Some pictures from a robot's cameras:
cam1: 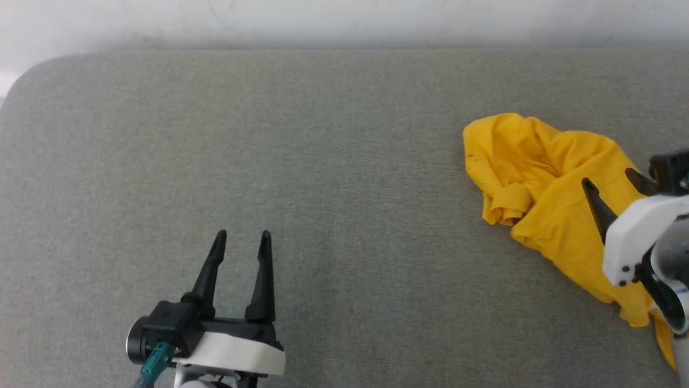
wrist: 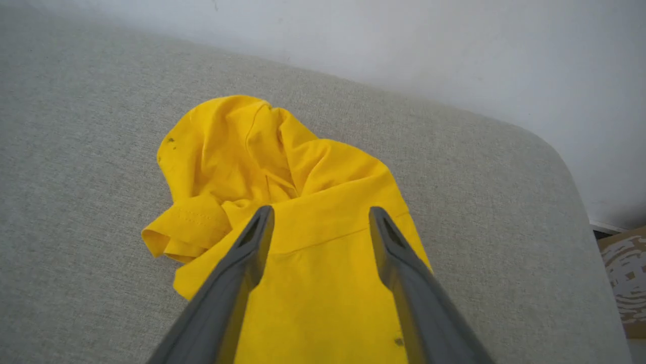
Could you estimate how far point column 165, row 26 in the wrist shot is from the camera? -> About 17.1 inches.
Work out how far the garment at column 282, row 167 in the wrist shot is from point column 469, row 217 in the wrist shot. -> About 7.2 inches.
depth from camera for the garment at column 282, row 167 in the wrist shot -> About 7.5 inches.
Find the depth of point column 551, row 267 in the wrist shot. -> About 9.0 inches.
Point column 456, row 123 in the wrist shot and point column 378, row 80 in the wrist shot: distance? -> About 6.6 inches.
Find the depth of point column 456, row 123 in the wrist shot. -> About 12.6 inches.
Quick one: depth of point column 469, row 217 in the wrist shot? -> About 9.3 inches.
